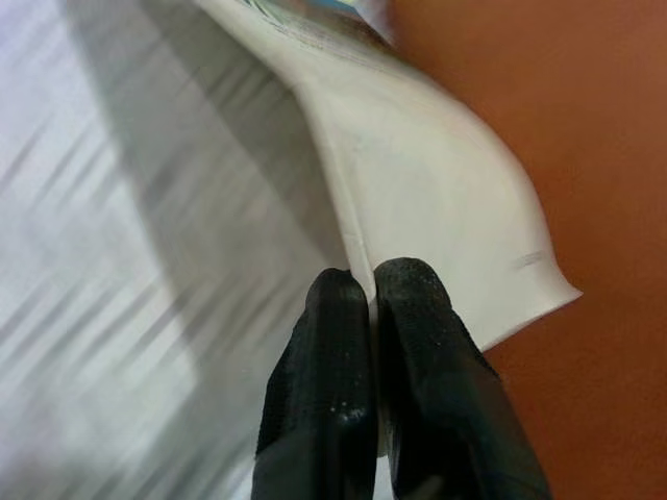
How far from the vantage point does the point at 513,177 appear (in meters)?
0.229

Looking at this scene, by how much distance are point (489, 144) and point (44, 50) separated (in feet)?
0.736

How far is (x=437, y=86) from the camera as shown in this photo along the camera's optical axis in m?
0.276

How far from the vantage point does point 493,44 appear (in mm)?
270

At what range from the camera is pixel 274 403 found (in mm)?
64

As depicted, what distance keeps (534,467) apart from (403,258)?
1.77 inches

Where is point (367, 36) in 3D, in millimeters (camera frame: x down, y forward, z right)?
(-148, 293, 22)

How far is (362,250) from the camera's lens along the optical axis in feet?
0.306

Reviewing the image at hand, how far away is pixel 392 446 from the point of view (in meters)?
0.068

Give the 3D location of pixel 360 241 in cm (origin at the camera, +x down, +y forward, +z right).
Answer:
(-0.2, 9.7, 0.5)

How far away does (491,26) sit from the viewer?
274 millimetres

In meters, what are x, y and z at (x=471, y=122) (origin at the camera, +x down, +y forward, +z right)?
(-0.075, 0.248, 0.080)

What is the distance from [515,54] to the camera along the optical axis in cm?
26.4

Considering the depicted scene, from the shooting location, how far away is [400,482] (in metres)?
0.067
